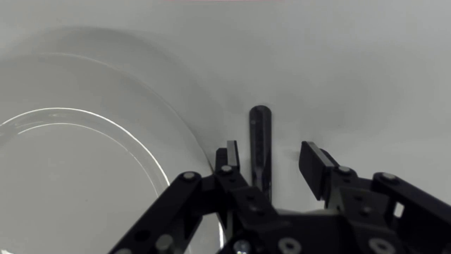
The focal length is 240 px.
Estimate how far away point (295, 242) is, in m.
0.07
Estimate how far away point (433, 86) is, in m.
0.16
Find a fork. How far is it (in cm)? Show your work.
Pixel: (261, 141)
Endpoints: (250, 153), (271, 153)
Span in the image = 271 - 250 = 21 px
Actual span ≈ 1.5 cm
Depth = focal length · actual span / span in the image = 240 · 1.5 / 21 = 17.1 cm
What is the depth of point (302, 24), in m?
0.17
